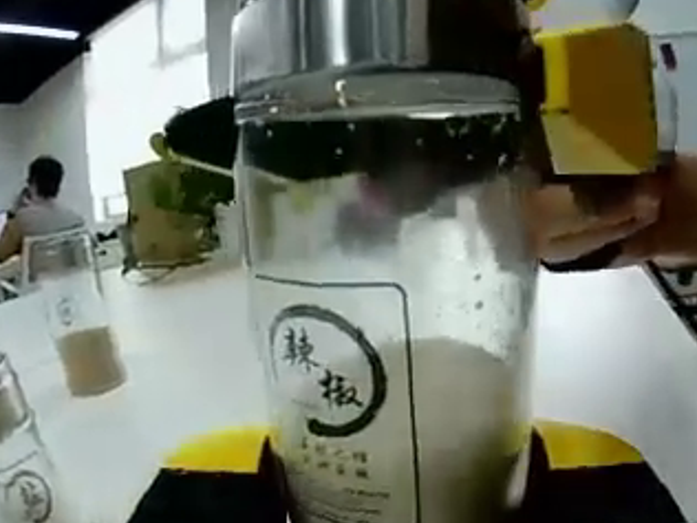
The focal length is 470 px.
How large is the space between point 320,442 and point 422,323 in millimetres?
28

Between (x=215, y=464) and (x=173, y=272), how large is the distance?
0.777 m

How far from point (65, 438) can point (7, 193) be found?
17.182 ft

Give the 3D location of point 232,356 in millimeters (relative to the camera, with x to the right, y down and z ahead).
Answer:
(-96, 78, 370)

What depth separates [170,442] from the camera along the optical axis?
9.42 inches

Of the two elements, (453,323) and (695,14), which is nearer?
(453,323)

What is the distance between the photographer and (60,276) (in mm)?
274

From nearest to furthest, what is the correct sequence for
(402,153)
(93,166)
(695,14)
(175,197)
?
(402,153) < (175,197) < (695,14) < (93,166)

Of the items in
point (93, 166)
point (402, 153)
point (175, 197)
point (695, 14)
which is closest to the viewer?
point (402, 153)

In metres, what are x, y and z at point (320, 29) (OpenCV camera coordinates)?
(-0.005, -0.032, 0.059)

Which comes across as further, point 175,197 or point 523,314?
point 175,197

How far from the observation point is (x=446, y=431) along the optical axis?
0.230 feet

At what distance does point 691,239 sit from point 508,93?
17.2 centimetres

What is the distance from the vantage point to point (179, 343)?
16.52 inches

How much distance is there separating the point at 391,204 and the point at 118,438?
0.259 m

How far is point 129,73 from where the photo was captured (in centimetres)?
357.3

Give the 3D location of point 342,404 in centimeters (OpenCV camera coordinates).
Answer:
(-0.1, 2.2, 7.0)

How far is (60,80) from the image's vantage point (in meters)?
3.803

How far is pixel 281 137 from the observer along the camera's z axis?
6.5 cm

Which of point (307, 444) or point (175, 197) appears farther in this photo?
point (175, 197)

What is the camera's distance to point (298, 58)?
62 millimetres

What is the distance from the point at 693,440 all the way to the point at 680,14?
7.963 feet

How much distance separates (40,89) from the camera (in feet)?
12.590
